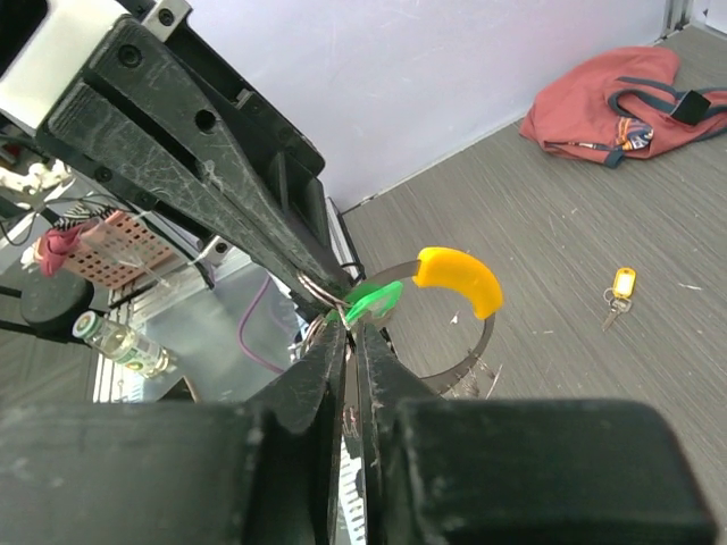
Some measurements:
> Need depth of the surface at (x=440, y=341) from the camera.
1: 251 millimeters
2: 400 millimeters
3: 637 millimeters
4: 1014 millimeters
3
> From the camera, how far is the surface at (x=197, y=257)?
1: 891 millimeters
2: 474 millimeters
1
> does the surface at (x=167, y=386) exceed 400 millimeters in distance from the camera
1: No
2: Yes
2
